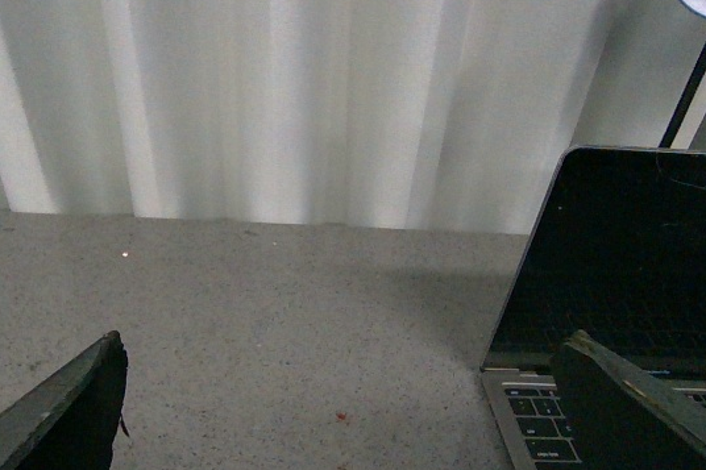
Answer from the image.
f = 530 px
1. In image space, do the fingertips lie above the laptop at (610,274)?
no
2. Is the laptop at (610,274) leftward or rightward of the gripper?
right
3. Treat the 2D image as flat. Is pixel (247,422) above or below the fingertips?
below
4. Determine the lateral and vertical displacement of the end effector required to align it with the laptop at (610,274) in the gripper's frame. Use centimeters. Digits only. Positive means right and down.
(21.4, 13.4)
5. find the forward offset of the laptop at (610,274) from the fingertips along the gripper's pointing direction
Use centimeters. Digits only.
22.8
